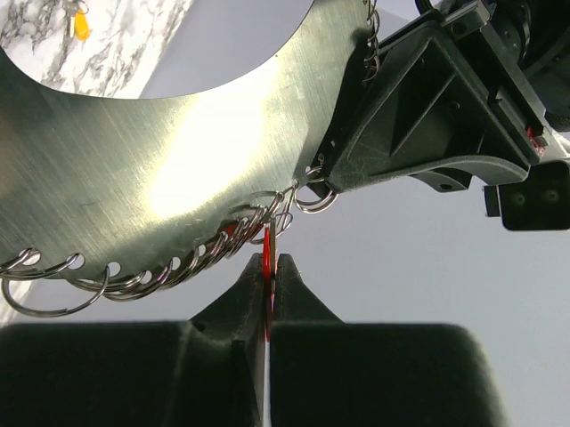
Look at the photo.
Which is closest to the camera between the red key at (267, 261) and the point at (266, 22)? the red key at (267, 261)
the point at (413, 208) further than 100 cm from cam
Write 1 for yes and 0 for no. 0
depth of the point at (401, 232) approx. 71.9 cm
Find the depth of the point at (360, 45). approx. 14.3 cm
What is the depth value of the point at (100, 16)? approx. 53.2 cm
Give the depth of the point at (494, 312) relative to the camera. approx. 70.3 cm
